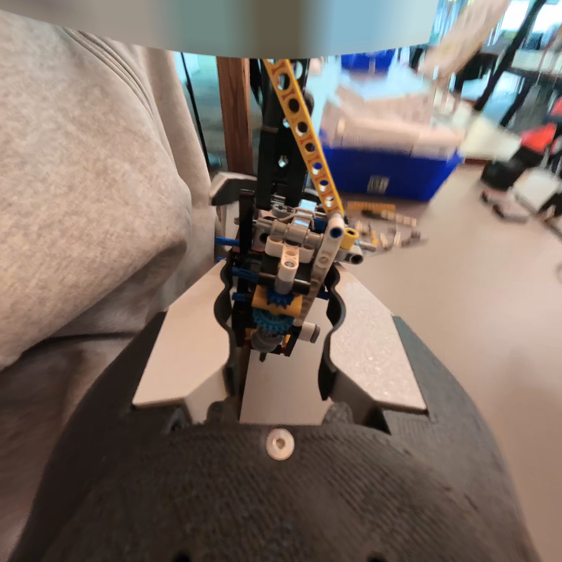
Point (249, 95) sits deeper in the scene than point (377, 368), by 161.4 centimetres.
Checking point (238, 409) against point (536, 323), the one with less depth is point (238, 409).
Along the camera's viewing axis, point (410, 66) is 335.3 centimetres out.
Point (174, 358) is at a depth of 7.3 centimetres.
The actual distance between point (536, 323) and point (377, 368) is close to 43.7 centimetres.
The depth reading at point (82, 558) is 3.7 centimetres.
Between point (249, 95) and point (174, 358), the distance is 211.1 centimetres.
